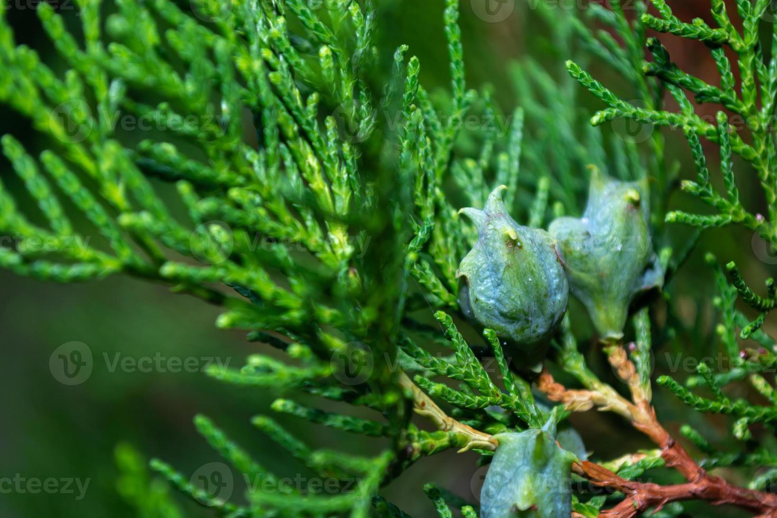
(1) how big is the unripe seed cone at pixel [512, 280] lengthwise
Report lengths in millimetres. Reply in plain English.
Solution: From one end to the other, the unripe seed cone at pixel [512, 280] is roughly 17 millimeters.
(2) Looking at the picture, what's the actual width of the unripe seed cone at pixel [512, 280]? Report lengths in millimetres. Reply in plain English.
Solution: A grasp on the unripe seed cone at pixel [512, 280] requires a jaw opening of about 11 millimeters.
